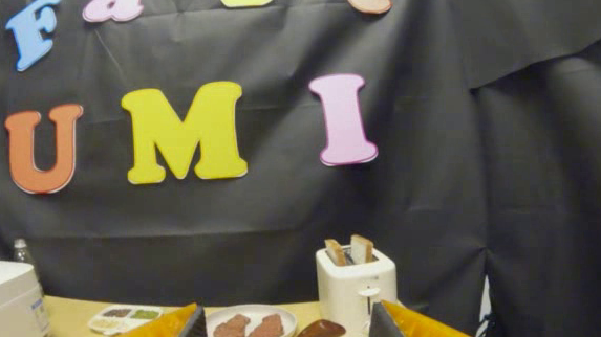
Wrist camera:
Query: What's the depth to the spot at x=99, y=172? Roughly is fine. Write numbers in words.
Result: thirty-four inches
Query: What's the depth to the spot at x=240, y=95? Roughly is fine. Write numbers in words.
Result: thirty-seven inches
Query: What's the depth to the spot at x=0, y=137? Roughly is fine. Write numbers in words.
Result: thirty-one inches
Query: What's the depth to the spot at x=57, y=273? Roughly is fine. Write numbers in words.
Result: thirty-one inches
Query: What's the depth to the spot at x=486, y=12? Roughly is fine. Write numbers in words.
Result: thirty-four inches
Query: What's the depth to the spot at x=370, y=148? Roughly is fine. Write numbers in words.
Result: thirty-eight inches
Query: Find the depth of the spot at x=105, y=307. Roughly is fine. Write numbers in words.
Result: twenty-eight inches
